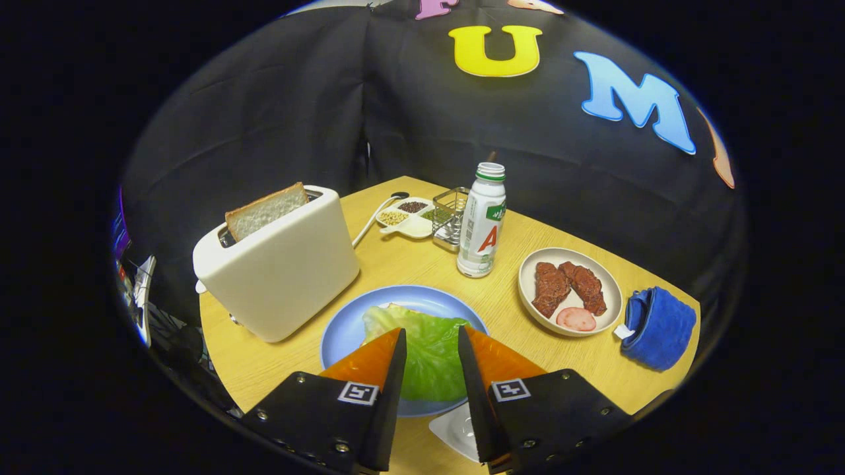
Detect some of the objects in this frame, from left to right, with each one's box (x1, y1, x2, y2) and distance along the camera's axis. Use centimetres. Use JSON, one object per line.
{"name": "white toaster", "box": [193, 185, 360, 342], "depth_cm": 19.2}
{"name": "bread slice", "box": [225, 182, 308, 242], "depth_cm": 17.2}
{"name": "blue plate", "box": [320, 286, 489, 417], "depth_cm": 24.4}
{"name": "white divided dish", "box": [376, 197, 434, 239], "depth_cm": 49.1}
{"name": "metal wire basket", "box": [432, 187, 470, 252], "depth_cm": 51.9}
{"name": "white bottle", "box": [457, 162, 506, 278], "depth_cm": 28.4}
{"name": "white bowl", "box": [518, 247, 623, 336], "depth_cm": 28.2}
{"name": "brown meat patty", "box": [532, 262, 572, 318], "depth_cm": 31.2}
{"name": "pink ham slice", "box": [556, 307, 596, 331], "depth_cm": 26.0}
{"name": "brown meat patty", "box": [558, 261, 607, 316], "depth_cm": 31.2}

